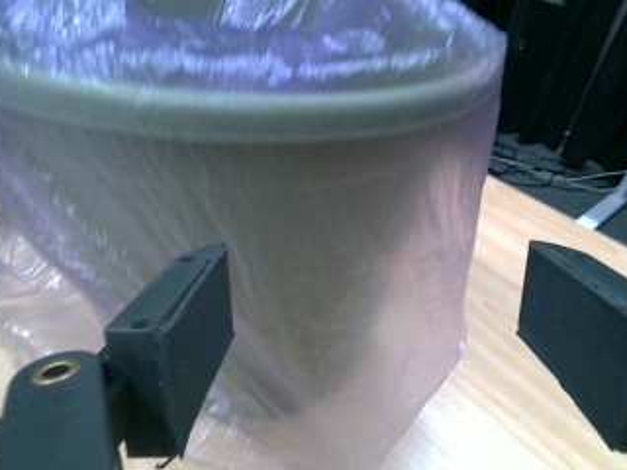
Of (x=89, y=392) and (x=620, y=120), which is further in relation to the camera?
(x=620, y=120)

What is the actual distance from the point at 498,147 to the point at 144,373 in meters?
2.153

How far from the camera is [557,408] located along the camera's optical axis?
0.260 metres

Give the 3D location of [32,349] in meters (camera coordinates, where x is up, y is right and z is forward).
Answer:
(-0.071, -0.174, 0.274)

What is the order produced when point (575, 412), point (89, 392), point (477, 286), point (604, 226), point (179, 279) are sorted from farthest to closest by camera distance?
point (604, 226), point (477, 286), point (575, 412), point (179, 279), point (89, 392)

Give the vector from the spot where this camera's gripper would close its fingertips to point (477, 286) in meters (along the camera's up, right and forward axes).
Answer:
(-0.036, 0.119, 0.230)

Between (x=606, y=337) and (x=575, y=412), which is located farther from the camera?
(x=575, y=412)

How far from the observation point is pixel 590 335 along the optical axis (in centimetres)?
7.3

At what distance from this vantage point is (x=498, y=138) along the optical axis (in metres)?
2.057

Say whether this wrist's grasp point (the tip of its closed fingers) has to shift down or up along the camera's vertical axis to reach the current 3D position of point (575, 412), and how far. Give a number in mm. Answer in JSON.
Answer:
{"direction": "down", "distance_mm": 106}

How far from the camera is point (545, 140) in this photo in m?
1.993

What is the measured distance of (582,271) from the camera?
0.258ft

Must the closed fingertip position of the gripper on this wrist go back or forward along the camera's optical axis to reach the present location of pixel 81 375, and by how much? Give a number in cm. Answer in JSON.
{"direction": "back", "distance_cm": 5.1}

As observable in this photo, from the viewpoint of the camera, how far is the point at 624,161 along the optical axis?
171.7cm

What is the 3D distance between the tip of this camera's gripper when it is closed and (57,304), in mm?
269

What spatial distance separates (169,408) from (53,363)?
0.70 inches

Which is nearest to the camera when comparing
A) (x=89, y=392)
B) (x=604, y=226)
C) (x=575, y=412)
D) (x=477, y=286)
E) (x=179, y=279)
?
(x=89, y=392)

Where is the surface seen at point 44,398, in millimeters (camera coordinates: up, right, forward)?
(-21, -34, 56)

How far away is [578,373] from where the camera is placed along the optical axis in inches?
3.02

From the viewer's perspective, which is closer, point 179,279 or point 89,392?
point 89,392

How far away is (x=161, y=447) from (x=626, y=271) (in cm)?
42.9

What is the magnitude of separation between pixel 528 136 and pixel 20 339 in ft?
7.217

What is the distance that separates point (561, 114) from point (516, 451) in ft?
6.757

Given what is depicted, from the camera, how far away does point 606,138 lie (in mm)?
1779

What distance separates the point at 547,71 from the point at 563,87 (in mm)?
103

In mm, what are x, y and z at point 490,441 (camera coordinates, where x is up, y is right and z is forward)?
(-121, 104, 242)

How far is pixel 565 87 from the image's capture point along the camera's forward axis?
182.9cm
